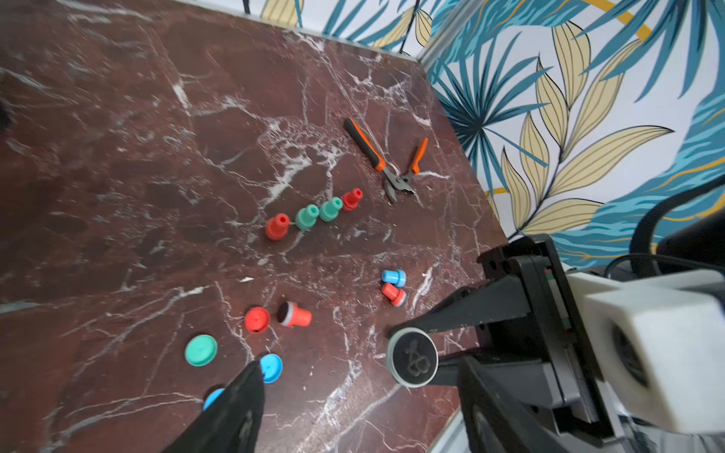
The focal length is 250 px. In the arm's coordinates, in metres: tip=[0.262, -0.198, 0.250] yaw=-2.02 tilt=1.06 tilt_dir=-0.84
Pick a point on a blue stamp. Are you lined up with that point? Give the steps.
Blue stamp: at (394, 277)
Spot straight below the gripper: (238, 365)
Gap right in the image: about 0.203 m
Gap up in the image: about 0.115 m
Image right, in the arm's axes = (cos(yaw), sin(yaw)) = (cos(-2.02), sin(-2.02)) = (-0.434, -0.901)
Image up, in the arm's axes = (-sin(yaw), cos(yaw)) = (0.901, -0.434)
Move = gap right * image right + gap up * image up = 0.203 * (-0.434, -0.901) + 0.115 * (0.901, -0.434) = (0.016, -0.233) m
New position = tip + move = (0.262, -0.198) + (0.016, -0.233) = (0.278, -0.431) m
Length of the move = sqrt(0.016^2 + (-0.233)^2) = 0.234 m
Lined up (within 0.02 m)? 0.234 >= 0.02, so no
